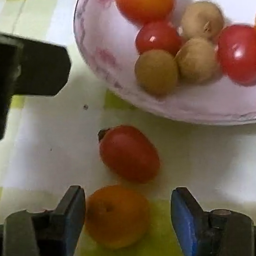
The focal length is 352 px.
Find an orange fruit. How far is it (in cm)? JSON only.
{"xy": [117, 215], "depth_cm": 14.2}
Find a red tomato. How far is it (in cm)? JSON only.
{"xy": [129, 153], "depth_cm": 18.1}
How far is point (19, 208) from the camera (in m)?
0.195
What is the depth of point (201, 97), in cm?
20.2
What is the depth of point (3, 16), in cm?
28.7
